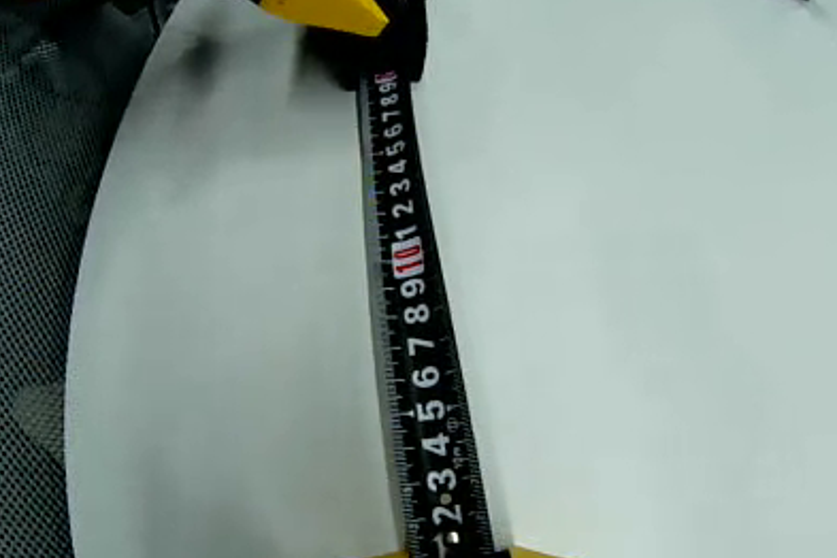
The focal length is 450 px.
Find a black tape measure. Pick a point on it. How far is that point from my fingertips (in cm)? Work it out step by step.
Where the fingertips would meet: pixel (471, 532), depth ≈ 12.5 cm
Black tape measure: pixel (433, 446), depth ≈ 11.3 cm
Ahead = object depth - fingertip depth = 11.3 - 12.5 = -1.2 cm
Right of the fingertips ≈ -1.0 cm
Down from the fingertips ≈ -3.1 cm
Total distance = √(ahead² + right² + down²) = √((-1.2)² + (-1.0)² + (-3.1)²) = 3.5 cm
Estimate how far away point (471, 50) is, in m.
0.196
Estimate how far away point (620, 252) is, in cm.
15.9
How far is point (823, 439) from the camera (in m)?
0.136
